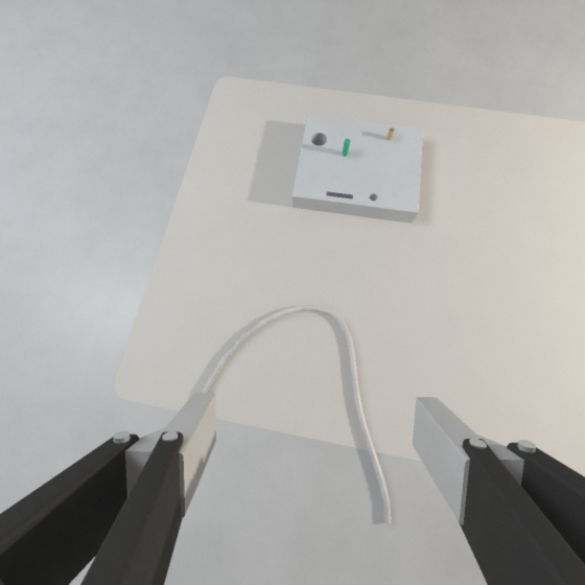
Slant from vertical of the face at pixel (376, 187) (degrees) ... 90 deg
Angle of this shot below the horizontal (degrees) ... 72 deg
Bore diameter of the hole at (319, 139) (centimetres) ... 1.9 cm
